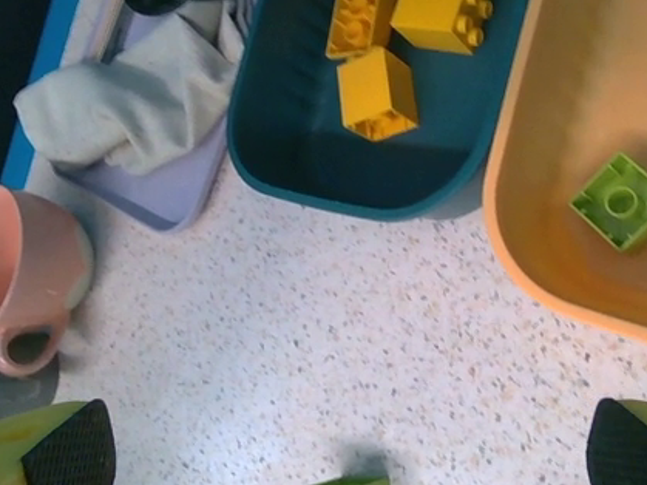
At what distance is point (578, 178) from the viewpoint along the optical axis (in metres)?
0.284

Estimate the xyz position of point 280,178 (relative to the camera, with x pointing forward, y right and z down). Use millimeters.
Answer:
(352, -25, -38)

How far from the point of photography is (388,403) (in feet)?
1.095

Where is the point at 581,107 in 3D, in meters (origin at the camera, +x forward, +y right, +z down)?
(0.284, 0.124, -0.065)

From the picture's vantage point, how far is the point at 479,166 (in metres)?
0.252

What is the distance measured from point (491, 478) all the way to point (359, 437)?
0.253ft

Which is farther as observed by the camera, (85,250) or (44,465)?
(85,250)

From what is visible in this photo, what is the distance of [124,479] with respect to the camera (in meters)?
0.451

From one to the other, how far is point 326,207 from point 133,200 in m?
0.249

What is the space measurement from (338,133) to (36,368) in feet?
0.962

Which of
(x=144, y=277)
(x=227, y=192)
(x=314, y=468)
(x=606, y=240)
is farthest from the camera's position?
(x=144, y=277)

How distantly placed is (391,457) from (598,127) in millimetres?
200

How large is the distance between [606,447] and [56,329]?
0.478 meters

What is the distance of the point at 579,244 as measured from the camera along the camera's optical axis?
0.914 feet

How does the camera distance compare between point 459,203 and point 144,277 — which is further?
point 144,277

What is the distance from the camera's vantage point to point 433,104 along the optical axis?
1.116ft

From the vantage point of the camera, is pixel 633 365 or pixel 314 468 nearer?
pixel 633 365

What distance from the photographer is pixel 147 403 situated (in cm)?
44.9

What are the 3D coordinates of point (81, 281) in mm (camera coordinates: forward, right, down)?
(492, -194, 31)

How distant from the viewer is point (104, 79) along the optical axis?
1.557ft

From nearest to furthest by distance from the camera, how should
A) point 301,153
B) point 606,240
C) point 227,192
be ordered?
point 606,240 < point 301,153 < point 227,192

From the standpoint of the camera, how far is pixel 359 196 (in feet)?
1.178

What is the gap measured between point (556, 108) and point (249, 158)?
16.6 centimetres
